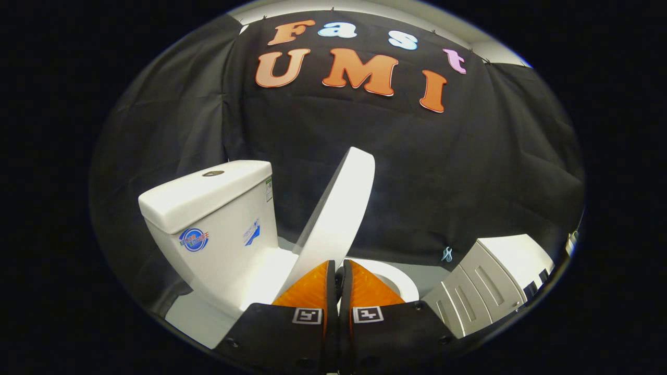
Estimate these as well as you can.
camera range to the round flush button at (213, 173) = 32.8 centimetres
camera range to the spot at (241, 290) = 30.7 centimetres
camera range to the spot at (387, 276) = 48.2 centimetres
